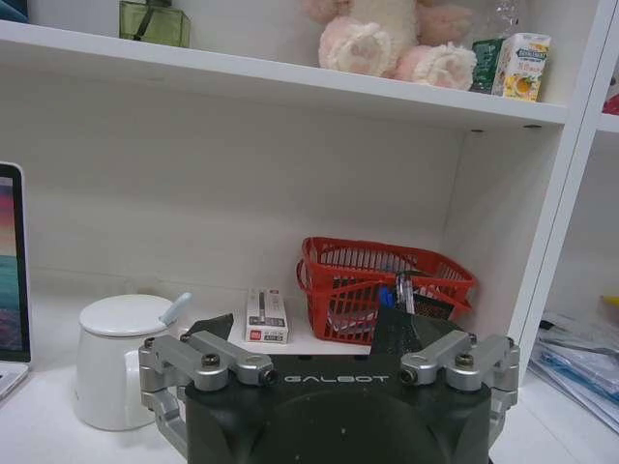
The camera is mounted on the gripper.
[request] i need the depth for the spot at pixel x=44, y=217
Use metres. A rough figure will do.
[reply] The camera depth at the spot at pixel x=44, y=217 is 0.61 m.
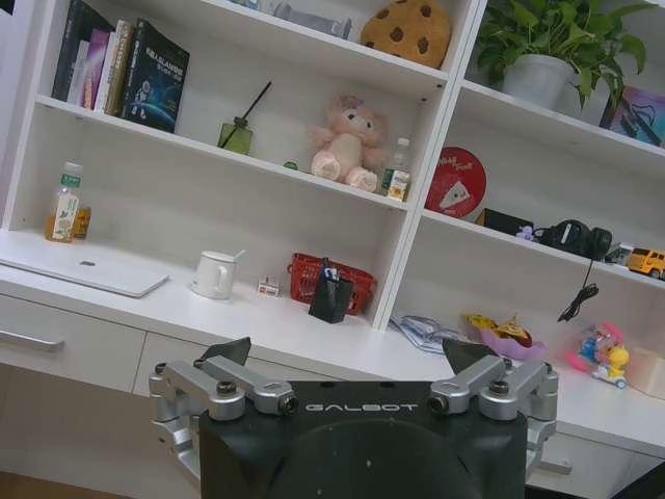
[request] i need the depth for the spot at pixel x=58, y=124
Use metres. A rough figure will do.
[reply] The camera depth at the spot at pixel x=58, y=124 is 1.04 m.
